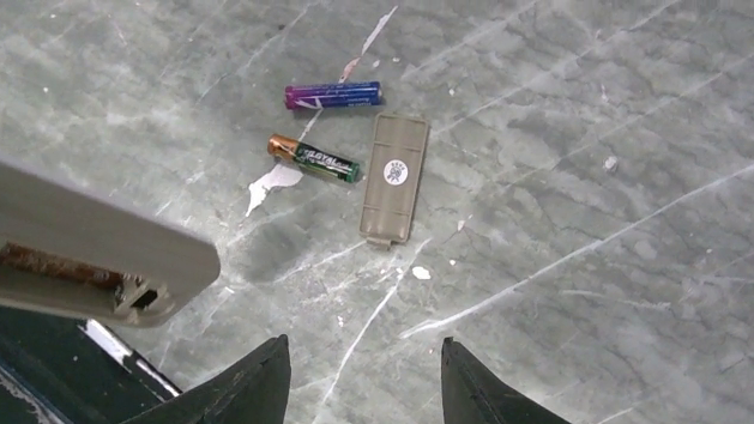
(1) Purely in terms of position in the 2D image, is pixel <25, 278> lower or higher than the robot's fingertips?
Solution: In the 2D image, pixel <25, 278> appears higher than the robot's fingertips.
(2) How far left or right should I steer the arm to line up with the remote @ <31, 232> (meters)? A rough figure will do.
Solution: Around 0.09m to the left.
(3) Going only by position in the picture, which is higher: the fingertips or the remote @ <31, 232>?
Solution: The remote @ <31, 232> is higher in the picture.
